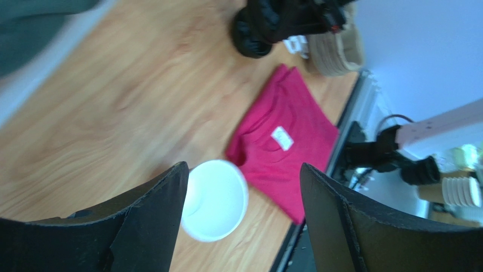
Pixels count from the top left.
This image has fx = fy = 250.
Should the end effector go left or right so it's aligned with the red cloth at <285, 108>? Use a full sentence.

The lateral correction needed for the red cloth at <285, 108> is to the right.

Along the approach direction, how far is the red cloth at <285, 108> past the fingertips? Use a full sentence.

The red cloth at <285, 108> lies ahead of the gripper tips, along the gripper axis, by 26.5 cm.

